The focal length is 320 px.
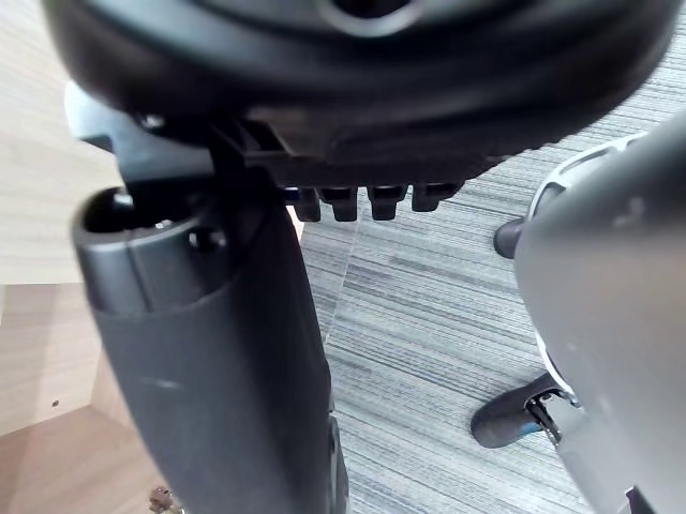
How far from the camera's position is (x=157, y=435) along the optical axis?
5.6 cm

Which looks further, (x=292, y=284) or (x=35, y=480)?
(x=35, y=480)

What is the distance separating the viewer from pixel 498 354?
547 millimetres

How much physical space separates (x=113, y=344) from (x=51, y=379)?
773mm

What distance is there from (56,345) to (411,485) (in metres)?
0.684

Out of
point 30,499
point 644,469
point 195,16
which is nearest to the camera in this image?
point 195,16

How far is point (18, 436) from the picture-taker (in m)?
0.530

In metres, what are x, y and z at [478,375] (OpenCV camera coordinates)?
(0.221, 0.196, 0.554)

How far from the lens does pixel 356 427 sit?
607mm

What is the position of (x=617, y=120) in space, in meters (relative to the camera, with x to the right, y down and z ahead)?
(0.428, -0.223, 0.513)

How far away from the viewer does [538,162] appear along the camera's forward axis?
541 mm

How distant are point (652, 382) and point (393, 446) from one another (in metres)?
0.548

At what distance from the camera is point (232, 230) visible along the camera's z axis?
0.052 metres

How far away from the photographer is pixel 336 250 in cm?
63.3

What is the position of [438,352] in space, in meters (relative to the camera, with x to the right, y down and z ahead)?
(0.158, 0.163, 0.572)

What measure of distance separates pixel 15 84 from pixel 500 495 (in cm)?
76.9

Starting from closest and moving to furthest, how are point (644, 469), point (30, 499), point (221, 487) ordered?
1. point (221, 487)
2. point (644, 469)
3. point (30, 499)

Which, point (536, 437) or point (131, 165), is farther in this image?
point (536, 437)

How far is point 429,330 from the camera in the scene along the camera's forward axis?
1.898 feet

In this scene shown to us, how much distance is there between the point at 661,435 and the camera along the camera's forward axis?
4.42 inches

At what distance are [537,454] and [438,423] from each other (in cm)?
15.9

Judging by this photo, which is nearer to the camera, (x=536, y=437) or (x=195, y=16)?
(x=195, y=16)

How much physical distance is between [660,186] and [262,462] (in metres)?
0.208
